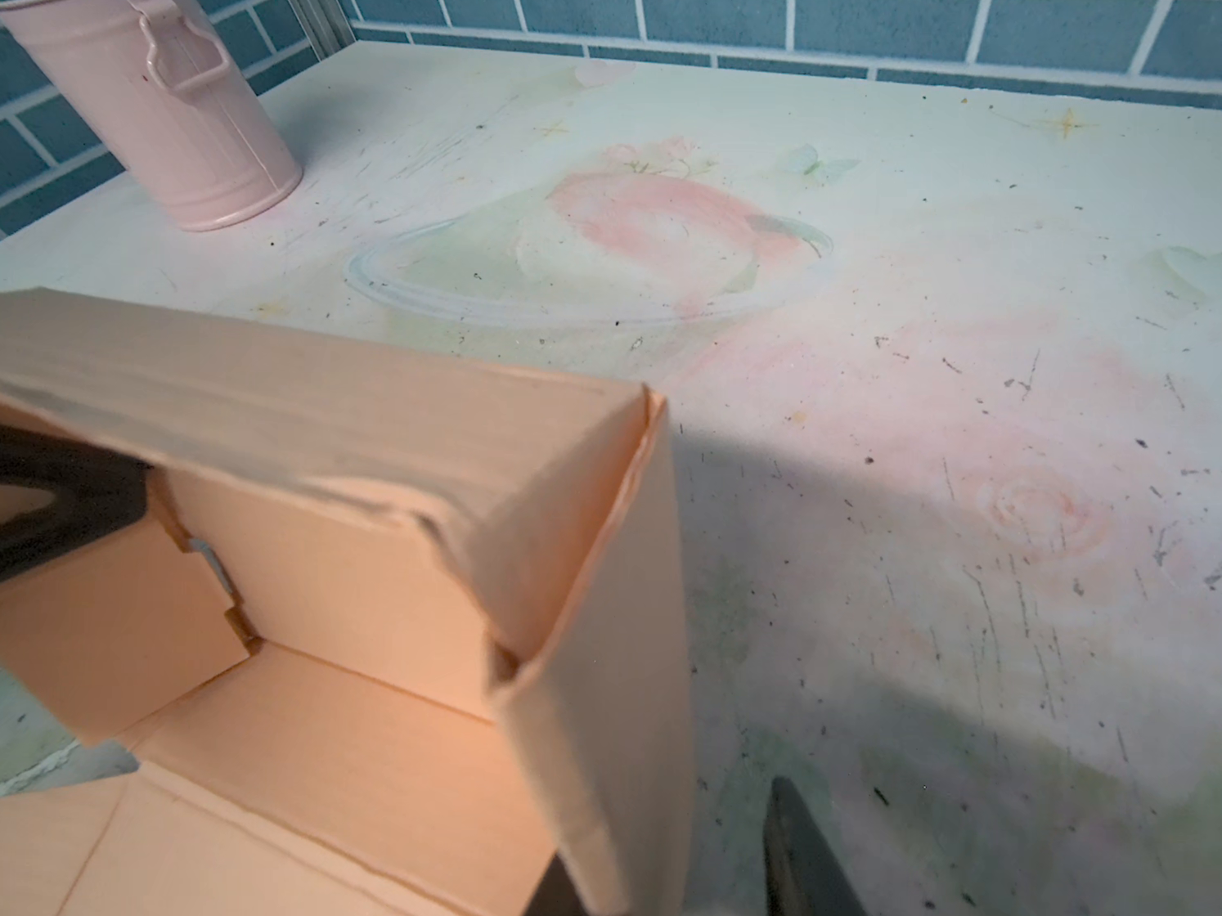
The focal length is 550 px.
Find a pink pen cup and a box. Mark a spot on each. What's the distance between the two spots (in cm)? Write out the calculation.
Pink pen cup: pixel (123, 42), depth ≈ 30.6 cm
Box: pixel (401, 717), depth ≈ 16.7 cm
Gap across the image ≈ 37.0 cm
Depth gap = 30.6 - 16.7 = 13.9 cm
Total distance = sqrt(gap across the image^2 + depth gap^2) = sqrt(37.0^2 + 13.9^2) = 39.5 cm
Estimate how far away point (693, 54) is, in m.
0.45
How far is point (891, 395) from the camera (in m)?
0.23
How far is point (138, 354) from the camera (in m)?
0.10
